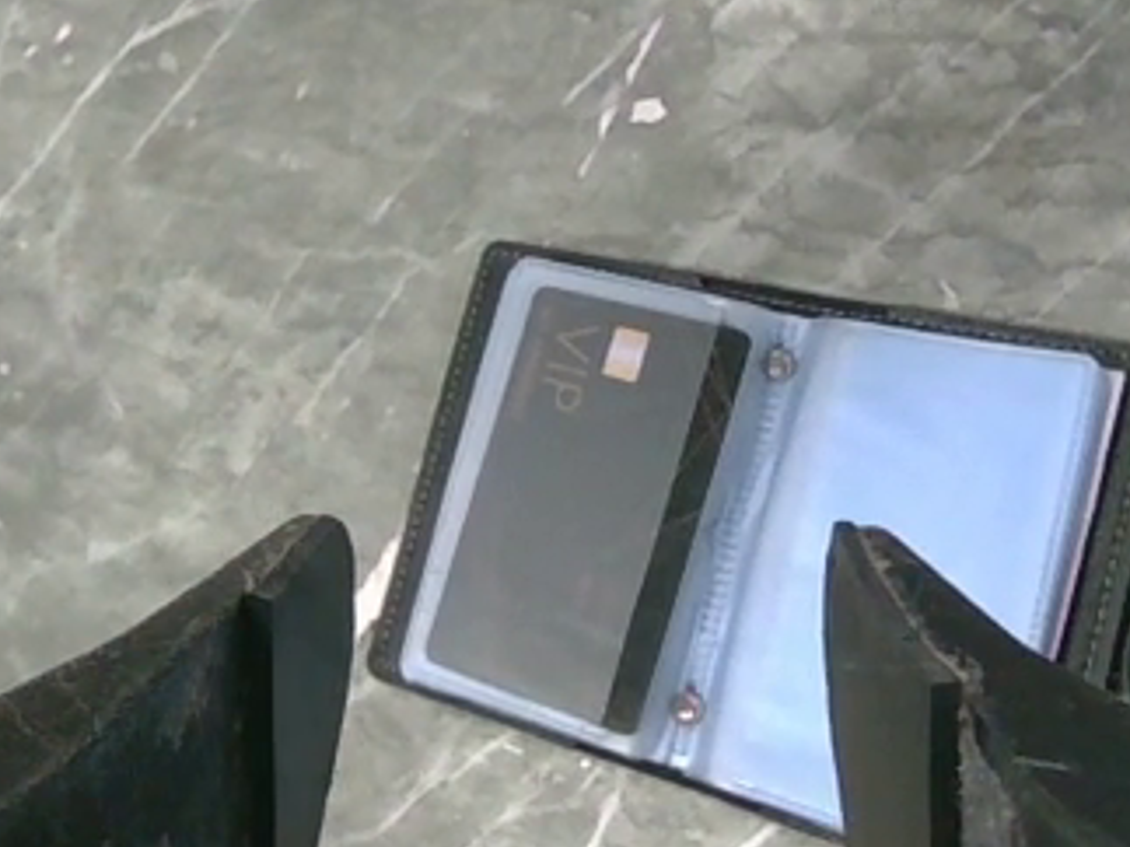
> Length of the black VIP card @ (620, 386) (longest side)? Answer in a sentence.
The real-world length of the black VIP card @ (620, 386) comes to approximately 8.6 centimeters.
